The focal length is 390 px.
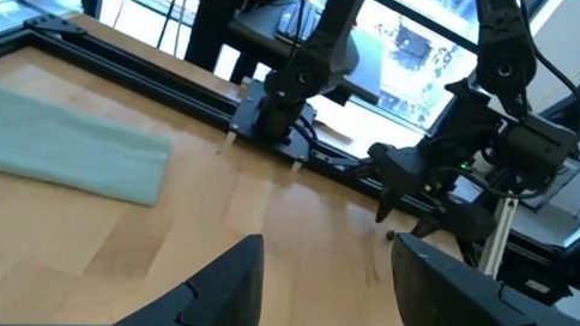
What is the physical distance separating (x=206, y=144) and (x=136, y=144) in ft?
0.345

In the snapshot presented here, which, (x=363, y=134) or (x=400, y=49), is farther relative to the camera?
(x=400, y=49)

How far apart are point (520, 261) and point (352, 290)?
0.407 metres

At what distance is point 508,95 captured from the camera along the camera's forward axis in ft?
1.419

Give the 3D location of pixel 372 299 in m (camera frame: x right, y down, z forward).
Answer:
(0.096, 0.160, 0.448)

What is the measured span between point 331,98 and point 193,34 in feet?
1.099

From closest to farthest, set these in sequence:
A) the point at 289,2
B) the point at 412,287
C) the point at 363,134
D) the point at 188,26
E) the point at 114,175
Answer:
the point at 412,287 → the point at 114,175 → the point at 363,134 → the point at 188,26 → the point at 289,2

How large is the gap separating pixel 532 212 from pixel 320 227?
3.186 m

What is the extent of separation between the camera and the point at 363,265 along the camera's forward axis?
1.614ft

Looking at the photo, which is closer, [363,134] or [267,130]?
[267,130]

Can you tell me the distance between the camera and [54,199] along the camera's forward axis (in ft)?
1.183

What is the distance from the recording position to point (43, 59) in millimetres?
526

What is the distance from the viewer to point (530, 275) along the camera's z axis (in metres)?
0.684

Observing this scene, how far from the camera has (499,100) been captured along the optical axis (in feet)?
1.439

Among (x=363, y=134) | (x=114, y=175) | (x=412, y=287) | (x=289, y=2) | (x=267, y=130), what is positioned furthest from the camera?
(x=289, y=2)

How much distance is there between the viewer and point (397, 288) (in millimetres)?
83

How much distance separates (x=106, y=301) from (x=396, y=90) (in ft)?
10.543

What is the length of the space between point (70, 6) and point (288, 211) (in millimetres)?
2844

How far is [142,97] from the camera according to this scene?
0.564 metres

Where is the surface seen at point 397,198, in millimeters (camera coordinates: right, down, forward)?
(151, 50, 548)

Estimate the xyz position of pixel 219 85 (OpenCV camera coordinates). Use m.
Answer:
(-0.124, -0.136, 0.692)

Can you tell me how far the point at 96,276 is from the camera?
319 millimetres

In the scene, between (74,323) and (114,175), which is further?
(114,175)
